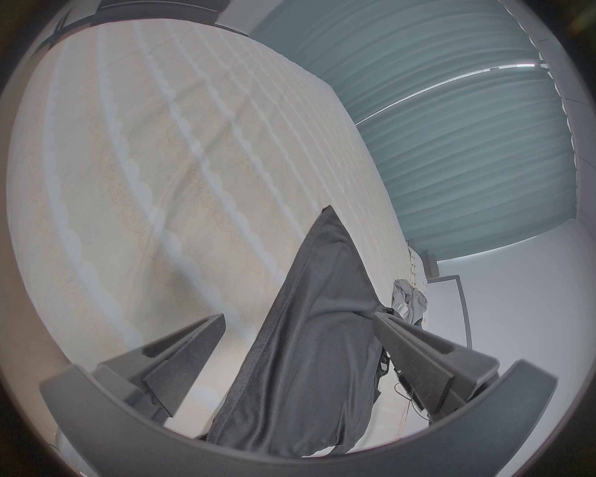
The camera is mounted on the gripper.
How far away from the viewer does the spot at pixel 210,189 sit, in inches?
6.2 inches
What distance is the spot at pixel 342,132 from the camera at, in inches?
23.8 inches
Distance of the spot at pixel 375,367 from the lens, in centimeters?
33.1 centimeters
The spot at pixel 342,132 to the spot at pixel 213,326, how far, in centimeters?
77.0 centimeters
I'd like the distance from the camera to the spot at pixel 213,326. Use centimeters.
7.8 centimeters
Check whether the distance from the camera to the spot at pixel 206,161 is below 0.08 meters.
no
